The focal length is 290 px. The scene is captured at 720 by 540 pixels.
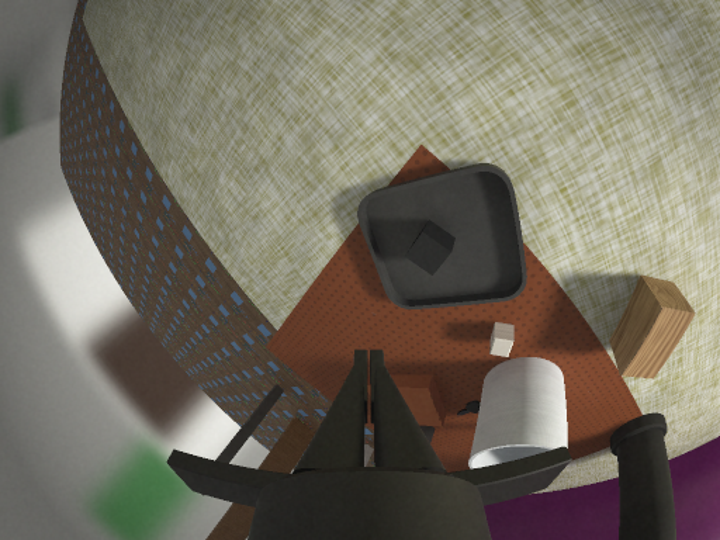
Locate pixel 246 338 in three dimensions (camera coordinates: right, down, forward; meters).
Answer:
(-0.856, 0.516, 1.999)

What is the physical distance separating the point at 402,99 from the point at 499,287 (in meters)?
0.162

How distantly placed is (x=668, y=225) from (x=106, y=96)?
10.103 feet

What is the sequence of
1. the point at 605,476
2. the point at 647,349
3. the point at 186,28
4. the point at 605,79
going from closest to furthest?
the point at 605,79 → the point at 647,349 → the point at 186,28 → the point at 605,476

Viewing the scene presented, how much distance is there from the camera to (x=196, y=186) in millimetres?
305

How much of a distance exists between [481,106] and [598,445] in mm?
451

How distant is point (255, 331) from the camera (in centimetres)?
188.3

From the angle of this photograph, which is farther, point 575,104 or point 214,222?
point 214,222

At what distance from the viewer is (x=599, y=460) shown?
0.858 feet

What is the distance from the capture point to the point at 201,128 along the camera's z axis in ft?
0.841

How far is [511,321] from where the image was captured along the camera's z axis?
0.738 feet

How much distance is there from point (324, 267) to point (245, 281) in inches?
5.34

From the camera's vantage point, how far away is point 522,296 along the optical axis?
8.24 inches

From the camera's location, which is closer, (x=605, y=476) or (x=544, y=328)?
(x=544, y=328)

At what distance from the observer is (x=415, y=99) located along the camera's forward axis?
17.0 cm

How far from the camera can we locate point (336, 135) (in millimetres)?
207

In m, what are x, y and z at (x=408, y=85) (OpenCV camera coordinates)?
(0.034, -0.128, 0.167)
